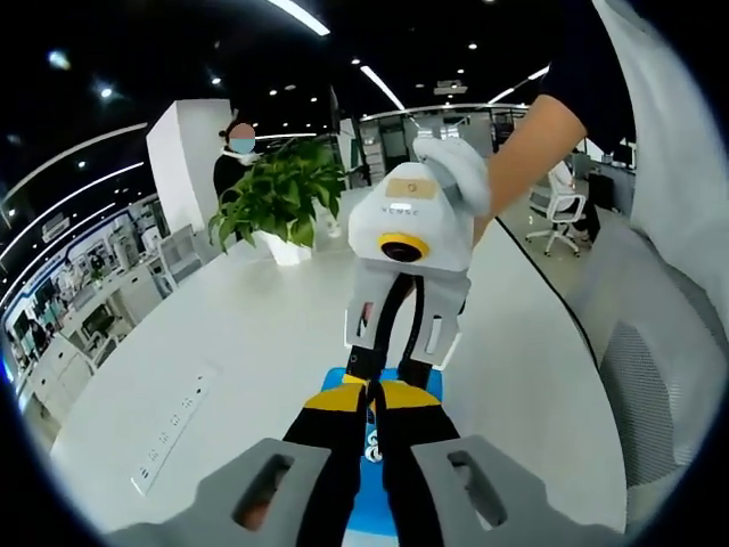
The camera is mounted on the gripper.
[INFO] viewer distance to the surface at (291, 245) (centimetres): 64
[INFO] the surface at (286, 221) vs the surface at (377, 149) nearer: surface at (286, 221)
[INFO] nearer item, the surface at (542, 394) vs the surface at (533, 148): surface at (533, 148)
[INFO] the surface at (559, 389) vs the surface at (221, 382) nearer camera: surface at (559, 389)
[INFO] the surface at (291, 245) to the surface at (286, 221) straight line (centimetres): 10
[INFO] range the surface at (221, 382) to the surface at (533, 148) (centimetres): 52
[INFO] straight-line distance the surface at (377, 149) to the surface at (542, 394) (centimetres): 594
